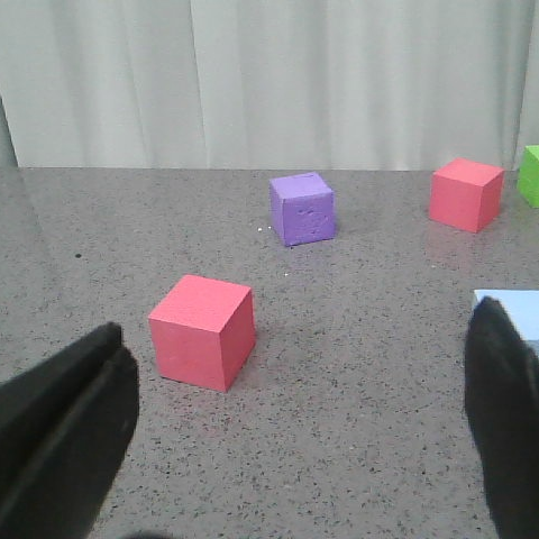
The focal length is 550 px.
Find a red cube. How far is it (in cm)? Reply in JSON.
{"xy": [202, 322], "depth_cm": 40.5}
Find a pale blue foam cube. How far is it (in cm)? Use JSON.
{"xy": [533, 311], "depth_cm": 41.3}
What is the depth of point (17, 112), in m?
0.79
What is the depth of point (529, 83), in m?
0.71
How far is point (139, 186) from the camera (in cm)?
76.3
